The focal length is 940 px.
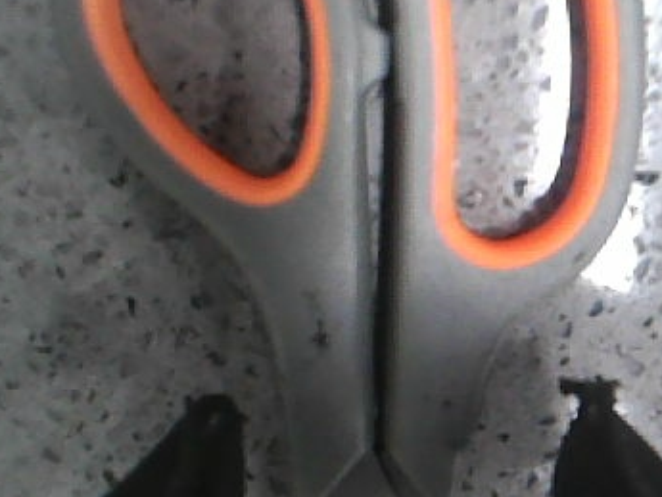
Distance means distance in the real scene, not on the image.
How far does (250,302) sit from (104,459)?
3.2 centimetres

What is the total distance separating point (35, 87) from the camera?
0.14 m

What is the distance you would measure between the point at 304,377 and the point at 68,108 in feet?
0.17

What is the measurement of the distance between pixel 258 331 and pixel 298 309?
0.044ft

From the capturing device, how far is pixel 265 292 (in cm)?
13.1

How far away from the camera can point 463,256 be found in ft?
0.42

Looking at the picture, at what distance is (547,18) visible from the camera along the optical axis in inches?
5.13

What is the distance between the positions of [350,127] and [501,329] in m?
0.04

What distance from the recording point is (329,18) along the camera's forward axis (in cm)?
12.4

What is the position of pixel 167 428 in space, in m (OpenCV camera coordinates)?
(-0.024, 0.027, 0.145)

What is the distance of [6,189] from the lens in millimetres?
139

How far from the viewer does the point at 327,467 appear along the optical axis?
13.5cm

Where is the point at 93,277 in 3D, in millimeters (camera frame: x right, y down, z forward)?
(-34, 4, 141)

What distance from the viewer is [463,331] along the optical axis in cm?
13.1

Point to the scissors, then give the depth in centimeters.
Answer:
(325, 265), 12.9 centimeters
